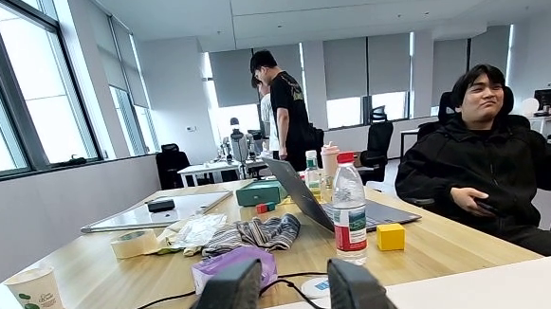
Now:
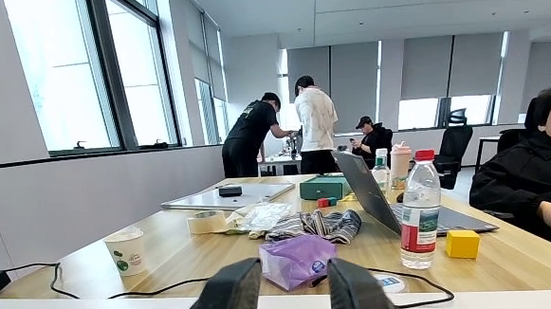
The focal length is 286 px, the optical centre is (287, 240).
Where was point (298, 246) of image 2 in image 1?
[235, 260]
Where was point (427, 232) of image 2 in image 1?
[357, 231]
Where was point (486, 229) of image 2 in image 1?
[411, 220]
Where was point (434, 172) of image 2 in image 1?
[356, 172]
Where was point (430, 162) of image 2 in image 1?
[350, 164]
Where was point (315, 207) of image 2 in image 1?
[254, 213]
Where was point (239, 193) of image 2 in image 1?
[171, 207]
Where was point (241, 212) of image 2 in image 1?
[174, 228]
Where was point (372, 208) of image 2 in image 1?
[308, 209]
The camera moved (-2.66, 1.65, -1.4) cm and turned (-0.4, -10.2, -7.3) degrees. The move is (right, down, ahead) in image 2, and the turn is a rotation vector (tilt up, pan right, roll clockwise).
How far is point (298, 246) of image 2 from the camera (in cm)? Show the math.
Same point in image 1: (235, 260)
Lens distortion: small
Corrected for the turn = (235, 260) rotated by (0.4, 10.2, 7.3) degrees = (284, 254)
Parallax in x = 284 − 298 = -14 px
Pixels from centre = 284 − 287 = -3 px
Depth = (focal length × move right − pixels from centre × move ahead) ÷ parallax = (286 × (-2.66) − (-3) × (-1.4)) ÷ (-14) = (-760.76 − 4.2) ÷ (-14) = -764.96 ÷ (-14) = 54.6 cm
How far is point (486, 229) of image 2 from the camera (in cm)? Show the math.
Same point in image 1: (411, 220)
Lens distortion: small
Corrected for the turn = (411, 220) rotated by (0.4, 10.2, 7.3) degrees = (479, 237)
Parallax in y = 237 − 229 = 8 px, too small to triangulate
Depth by eye ≈ 72.9 cm
